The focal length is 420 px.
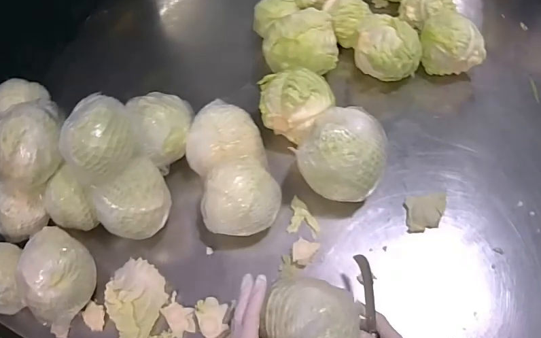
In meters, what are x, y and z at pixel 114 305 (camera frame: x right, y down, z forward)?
(-0.248, 0.208, 0.597)

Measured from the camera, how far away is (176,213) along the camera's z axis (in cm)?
69.2

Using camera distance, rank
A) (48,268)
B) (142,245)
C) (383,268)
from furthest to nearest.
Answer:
1. (142,245)
2. (383,268)
3. (48,268)

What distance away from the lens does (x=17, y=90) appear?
2.388 ft

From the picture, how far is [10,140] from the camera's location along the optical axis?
541 mm

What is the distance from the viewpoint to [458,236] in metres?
0.613

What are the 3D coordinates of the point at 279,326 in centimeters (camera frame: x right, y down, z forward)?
(0.8, 18.5, 46.9)

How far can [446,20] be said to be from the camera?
0.690 m

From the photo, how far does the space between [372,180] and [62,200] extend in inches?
18.84

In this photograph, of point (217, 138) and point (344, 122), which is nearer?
point (344, 122)

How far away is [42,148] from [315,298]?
0.451m

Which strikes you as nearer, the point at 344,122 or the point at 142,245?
the point at 344,122

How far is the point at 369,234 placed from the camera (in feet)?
2.066

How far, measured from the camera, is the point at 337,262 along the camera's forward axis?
0.615 m

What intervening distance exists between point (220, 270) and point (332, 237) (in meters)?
0.182

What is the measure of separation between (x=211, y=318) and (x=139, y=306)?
122mm

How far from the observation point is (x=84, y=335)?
0.593 meters

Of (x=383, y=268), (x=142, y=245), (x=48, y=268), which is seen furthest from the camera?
(x=142, y=245)

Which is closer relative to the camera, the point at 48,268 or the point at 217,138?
the point at 48,268

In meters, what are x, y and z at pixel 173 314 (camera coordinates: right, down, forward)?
(-0.150, 0.217, 0.592)

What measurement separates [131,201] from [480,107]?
642 millimetres

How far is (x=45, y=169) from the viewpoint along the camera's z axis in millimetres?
580

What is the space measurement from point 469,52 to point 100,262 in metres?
0.756
